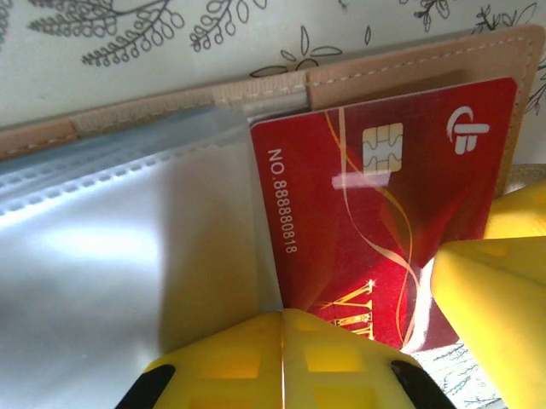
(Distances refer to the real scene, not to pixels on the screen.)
* **direct distance pixel <29, 225>–pixel <513, 66>:** 11 cm
* **deeper of pixel <29, 225> and pixel <375, 287>:** pixel <375, 287>
* **measured depth of pixel <222, 123>:** 6 cm
